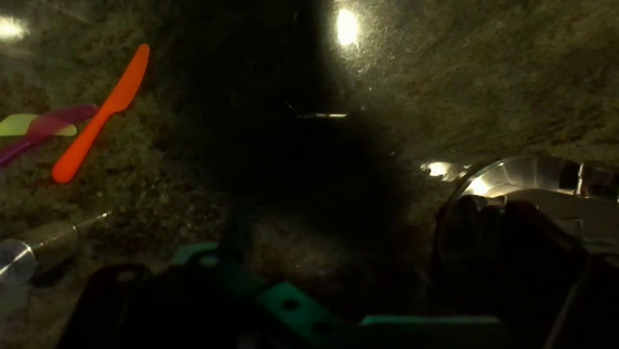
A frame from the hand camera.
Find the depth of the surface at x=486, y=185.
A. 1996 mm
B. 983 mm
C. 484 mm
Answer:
C
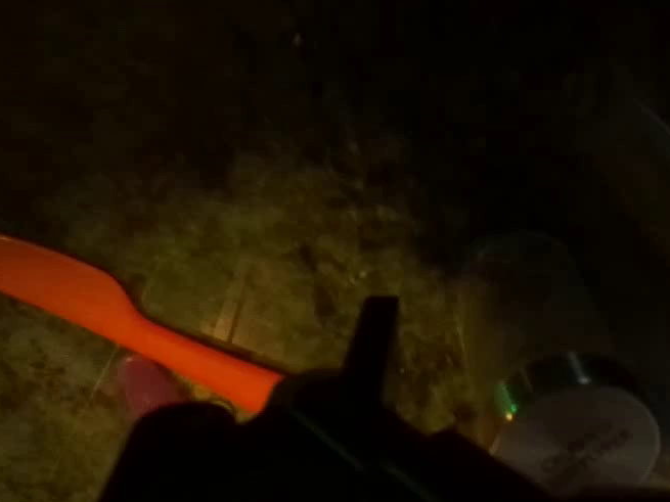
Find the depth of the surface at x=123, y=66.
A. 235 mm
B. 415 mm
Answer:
A
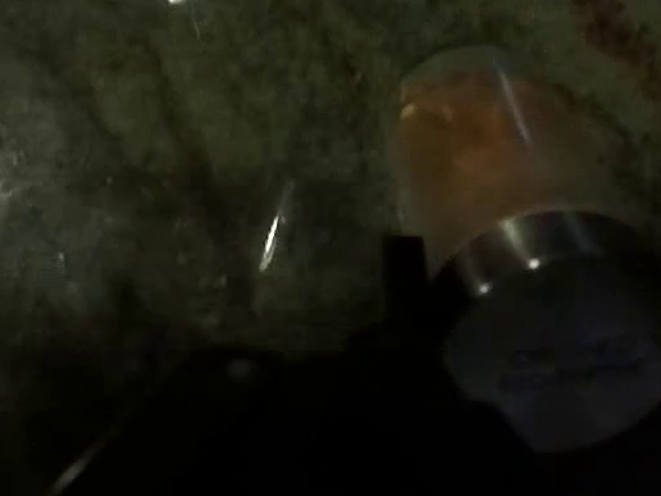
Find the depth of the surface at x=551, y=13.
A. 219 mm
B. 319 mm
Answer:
B
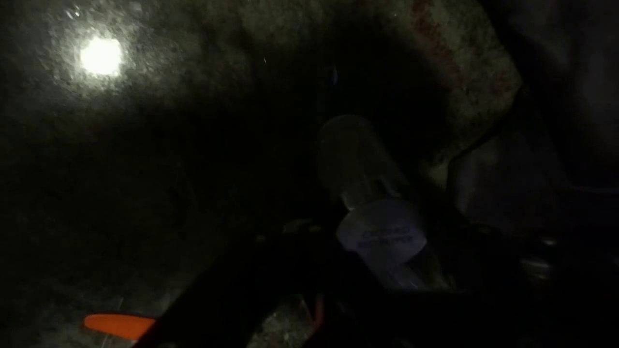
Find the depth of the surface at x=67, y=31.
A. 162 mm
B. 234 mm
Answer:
B
